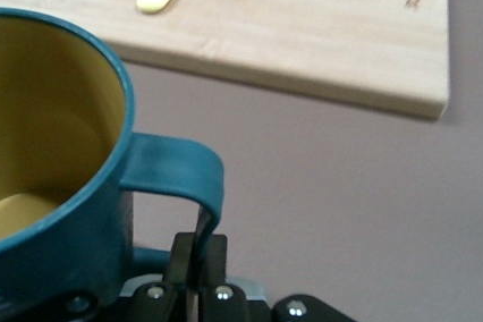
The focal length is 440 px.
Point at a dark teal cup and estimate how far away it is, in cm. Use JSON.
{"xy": [6, 161], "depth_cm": 15.6}
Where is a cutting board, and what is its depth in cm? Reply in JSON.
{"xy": [329, 9], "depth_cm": 30.6}
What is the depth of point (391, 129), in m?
0.252
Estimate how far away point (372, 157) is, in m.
0.239
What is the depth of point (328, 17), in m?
0.300
